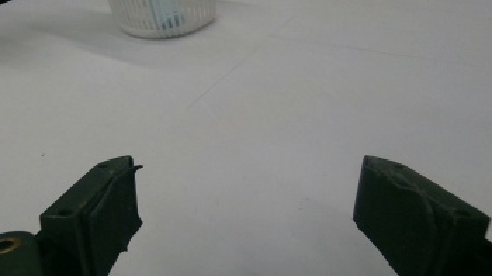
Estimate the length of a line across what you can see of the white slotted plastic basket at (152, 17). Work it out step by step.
Physical size ≈ 10.8 cm
Edge pixels: (115, 17), (212, 17)
Size in pixels = 212 − 115 = 97 px
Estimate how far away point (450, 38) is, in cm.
25.6
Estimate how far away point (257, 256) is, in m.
0.14
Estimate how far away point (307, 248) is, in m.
0.14
